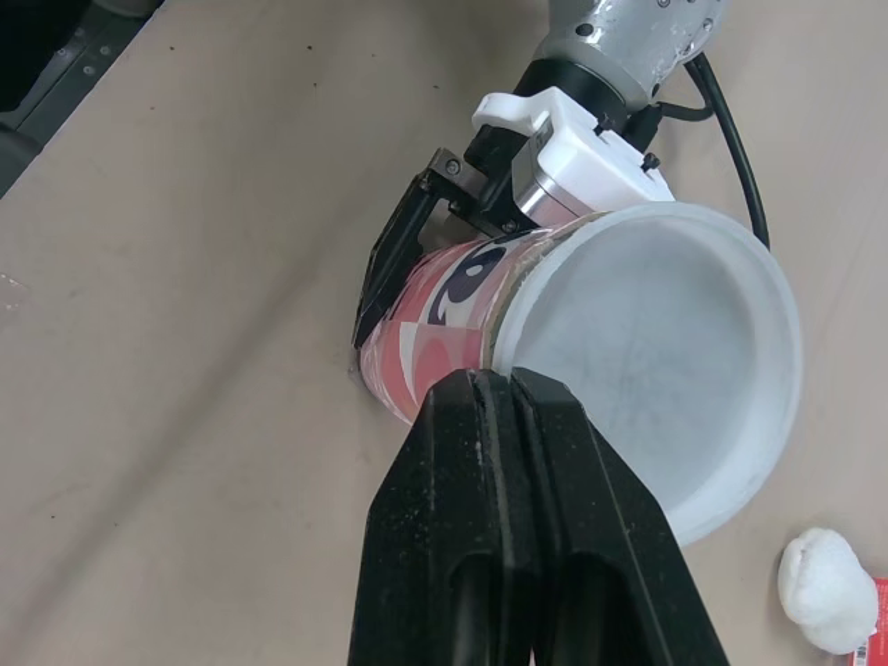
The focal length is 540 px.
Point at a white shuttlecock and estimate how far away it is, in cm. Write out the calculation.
Position in the image: (827, 593)
Opposite edges: (789, 618), (862, 569)
Apparent span = √((862 - 789)² + (618 - 569)²) = 88 px
True span ≈ 5.4 cm
Distance = focal length × true span / apparent span = 540 × 5.4 / 88 = 33.1 cm
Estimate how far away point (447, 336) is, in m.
0.129
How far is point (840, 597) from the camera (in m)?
0.317
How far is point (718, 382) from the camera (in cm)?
12.2
